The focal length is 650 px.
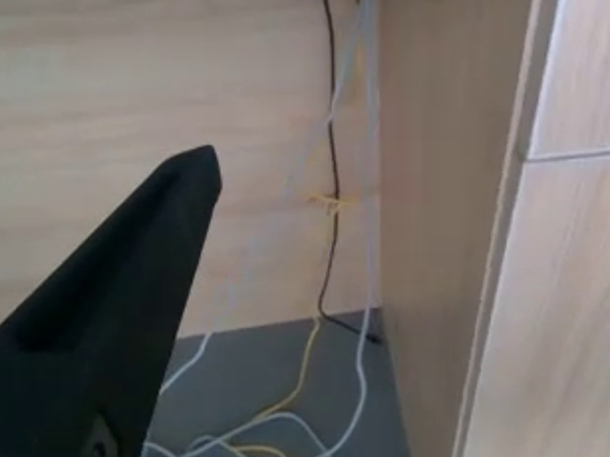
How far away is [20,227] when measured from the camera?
1072mm

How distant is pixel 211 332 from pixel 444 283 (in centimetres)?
73.5

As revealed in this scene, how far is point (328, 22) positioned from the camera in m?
0.847

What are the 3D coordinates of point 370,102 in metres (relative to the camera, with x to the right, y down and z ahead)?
(0.092, -0.175, 0.920)

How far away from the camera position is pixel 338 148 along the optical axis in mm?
977

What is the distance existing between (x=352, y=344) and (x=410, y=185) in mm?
542

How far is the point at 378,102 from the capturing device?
3.001 feet

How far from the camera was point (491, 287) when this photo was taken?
0.465 metres

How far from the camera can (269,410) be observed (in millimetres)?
1178

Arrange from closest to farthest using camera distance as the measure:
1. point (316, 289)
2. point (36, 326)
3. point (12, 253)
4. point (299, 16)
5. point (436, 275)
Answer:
1. point (36, 326)
2. point (436, 275)
3. point (299, 16)
4. point (12, 253)
5. point (316, 289)

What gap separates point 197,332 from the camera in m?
1.295

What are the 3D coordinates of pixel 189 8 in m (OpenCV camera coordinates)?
(-0.136, -0.266, 0.832)

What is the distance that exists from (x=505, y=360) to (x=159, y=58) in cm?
58.3

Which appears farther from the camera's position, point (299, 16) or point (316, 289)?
point (316, 289)

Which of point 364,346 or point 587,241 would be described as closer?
point 587,241

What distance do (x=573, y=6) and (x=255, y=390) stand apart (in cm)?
100.3

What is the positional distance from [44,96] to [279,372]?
0.591m

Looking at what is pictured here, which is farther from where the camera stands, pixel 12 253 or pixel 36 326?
pixel 12 253

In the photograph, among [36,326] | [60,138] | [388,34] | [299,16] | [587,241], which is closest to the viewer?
[36,326]

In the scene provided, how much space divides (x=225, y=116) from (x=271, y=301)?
42.0 cm

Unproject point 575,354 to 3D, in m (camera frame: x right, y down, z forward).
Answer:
(0.228, 0.108, 0.542)

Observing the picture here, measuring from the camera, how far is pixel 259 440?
1152 millimetres

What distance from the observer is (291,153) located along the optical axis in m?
1.007
